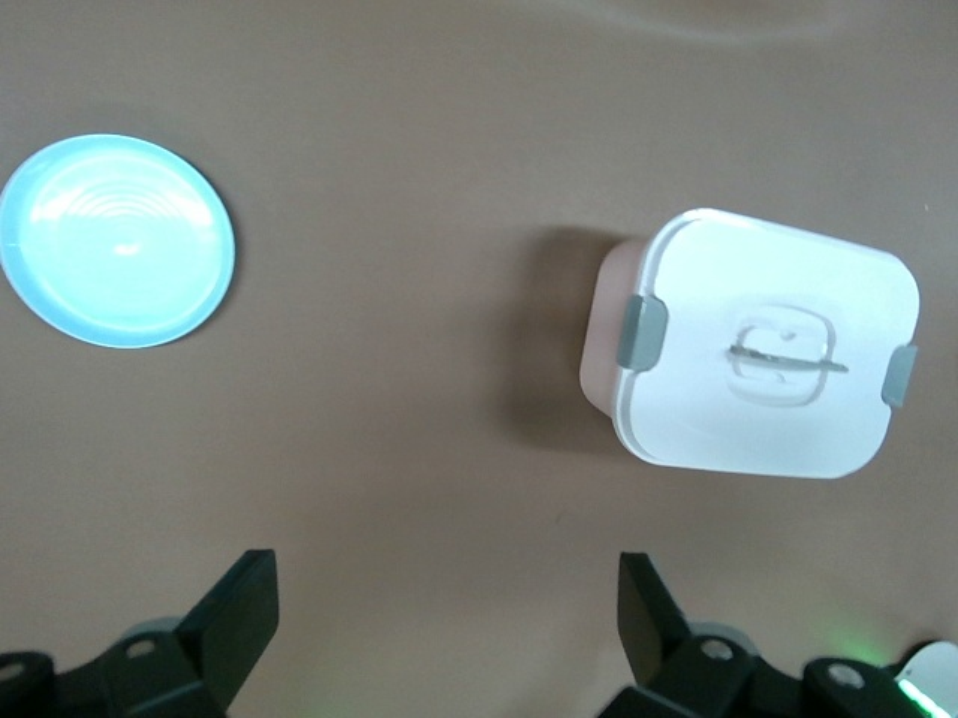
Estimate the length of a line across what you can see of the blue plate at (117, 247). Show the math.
Actual size ≈ 18.2 cm
Edge pixels: (117, 136), (117, 346)
Size in the image = 346 - 136 = 210 px
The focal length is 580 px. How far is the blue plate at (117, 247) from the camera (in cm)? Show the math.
Depth = focal length · actual size / size in the image = 580 · 18.2 / 210 = 50.3 cm
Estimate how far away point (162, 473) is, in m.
0.56
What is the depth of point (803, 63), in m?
0.67
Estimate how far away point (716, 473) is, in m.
0.75
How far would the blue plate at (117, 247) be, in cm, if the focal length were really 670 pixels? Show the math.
Depth = focal length · actual size / size in the image = 670 · 18.2 / 210 = 58.1 cm
